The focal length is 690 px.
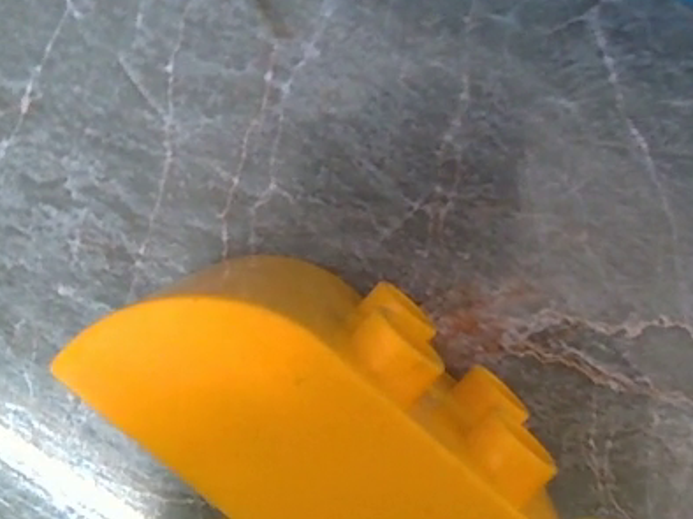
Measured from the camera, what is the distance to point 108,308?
96 millimetres

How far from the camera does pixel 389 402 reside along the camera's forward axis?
63mm

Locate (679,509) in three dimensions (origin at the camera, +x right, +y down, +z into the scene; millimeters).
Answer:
(48, 36, 93)

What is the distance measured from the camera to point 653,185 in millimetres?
88

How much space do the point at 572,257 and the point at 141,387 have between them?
5.7 cm

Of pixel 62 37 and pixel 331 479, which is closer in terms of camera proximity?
pixel 331 479

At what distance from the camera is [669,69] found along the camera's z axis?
0.086 m

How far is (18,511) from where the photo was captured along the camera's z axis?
0.331 feet

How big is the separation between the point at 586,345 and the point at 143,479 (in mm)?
65

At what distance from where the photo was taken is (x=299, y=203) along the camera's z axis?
92 millimetres

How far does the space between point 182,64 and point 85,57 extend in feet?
0.041

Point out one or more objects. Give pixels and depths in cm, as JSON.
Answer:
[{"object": "curved orange lego", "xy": [354, 489], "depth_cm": 6.3}]

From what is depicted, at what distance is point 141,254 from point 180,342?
0.035 metres

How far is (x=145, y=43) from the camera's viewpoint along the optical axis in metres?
0.091

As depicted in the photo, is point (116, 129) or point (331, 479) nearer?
point (331, 479)

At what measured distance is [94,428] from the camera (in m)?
0.098

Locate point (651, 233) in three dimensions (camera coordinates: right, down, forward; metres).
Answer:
(0.041, -0.004, 0.089)
